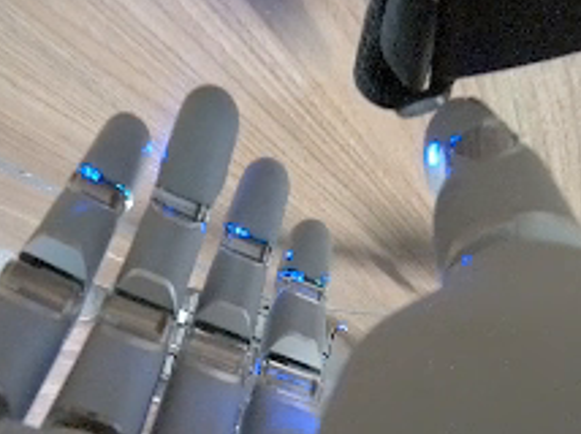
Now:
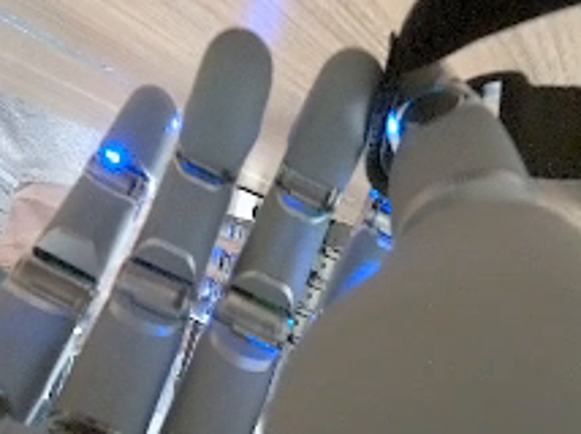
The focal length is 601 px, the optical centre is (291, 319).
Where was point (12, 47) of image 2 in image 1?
out of view
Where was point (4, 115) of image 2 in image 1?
out of view
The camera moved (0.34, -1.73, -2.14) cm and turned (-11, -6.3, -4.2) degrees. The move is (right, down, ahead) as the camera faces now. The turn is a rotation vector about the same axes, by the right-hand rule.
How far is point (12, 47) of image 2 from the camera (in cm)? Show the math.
Same point in image 1: out of view, so can't triangulate
Depth ≈ 41.2 cm
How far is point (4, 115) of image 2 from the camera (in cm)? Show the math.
Same point in image 1: out of view, so can't triangulate
Depth ≈ 65.5 cm
